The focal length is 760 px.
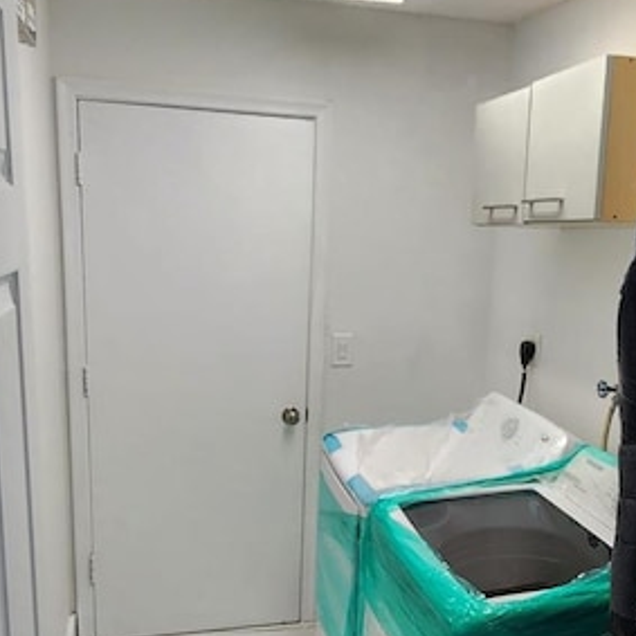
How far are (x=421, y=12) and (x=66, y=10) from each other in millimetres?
1246

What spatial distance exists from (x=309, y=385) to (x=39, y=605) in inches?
76.0

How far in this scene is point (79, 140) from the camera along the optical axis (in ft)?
9.20

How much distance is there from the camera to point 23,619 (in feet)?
3.35

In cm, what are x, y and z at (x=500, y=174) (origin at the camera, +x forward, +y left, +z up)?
(237, -57, 44)

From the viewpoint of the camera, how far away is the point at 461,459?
2328mm

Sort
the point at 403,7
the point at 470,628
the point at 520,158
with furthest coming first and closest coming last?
the point at 403,7, the point at 520,158, the point at 470,628

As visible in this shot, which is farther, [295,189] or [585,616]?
[295,189]

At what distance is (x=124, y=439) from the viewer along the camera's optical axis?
2.95 meters

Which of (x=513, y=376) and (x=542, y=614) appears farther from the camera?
(x=513, y=376)

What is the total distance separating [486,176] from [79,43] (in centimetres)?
146

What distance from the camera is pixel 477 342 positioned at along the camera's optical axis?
317cm

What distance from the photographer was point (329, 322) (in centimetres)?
303

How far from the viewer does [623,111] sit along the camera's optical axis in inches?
72.0

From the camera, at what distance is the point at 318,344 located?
302 cm

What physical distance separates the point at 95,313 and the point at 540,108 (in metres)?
1.71

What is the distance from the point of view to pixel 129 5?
2.78 metres

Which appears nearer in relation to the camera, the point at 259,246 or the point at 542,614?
the point at 542,614

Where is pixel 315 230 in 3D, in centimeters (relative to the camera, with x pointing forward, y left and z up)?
(298, 0, 32)

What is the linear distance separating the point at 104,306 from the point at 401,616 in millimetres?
1725

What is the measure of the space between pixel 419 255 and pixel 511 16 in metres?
0.94

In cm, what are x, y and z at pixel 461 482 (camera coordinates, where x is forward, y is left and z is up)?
(212, -42, -48)

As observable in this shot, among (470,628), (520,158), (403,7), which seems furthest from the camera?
(403,7)
